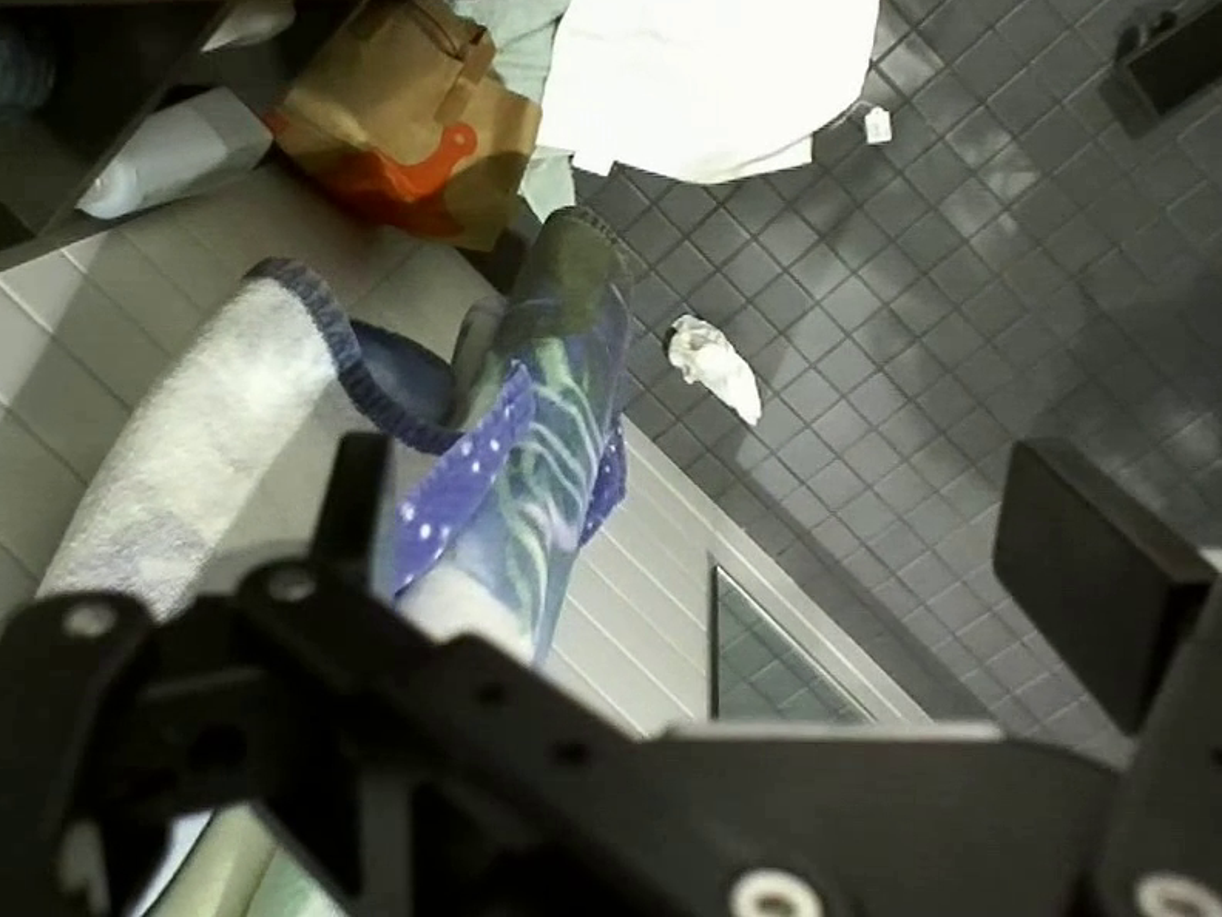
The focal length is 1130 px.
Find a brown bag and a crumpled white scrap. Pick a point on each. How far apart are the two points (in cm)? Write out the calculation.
Brown bag: pixel (411, 101), depth ≈ 100.5 cm
Crumpled white scrap: pixel (715, 369), depth ≈ 130.7 cm
Gap across the image ≈ 40.8 cm
Depth gap = 130.7 - 100.5 = 30.2 cm
Straight-line distance = √(gap across the image² + depth gap²) = √(40.8² + 30.2²) = 50.8 cm
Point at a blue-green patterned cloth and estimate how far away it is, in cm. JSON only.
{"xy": [562, 425], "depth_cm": 57.1}
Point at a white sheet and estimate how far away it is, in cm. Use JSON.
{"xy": [718, 37], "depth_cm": 116.0}
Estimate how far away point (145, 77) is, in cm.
64.7
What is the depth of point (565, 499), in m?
0.530
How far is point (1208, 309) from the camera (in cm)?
120.4
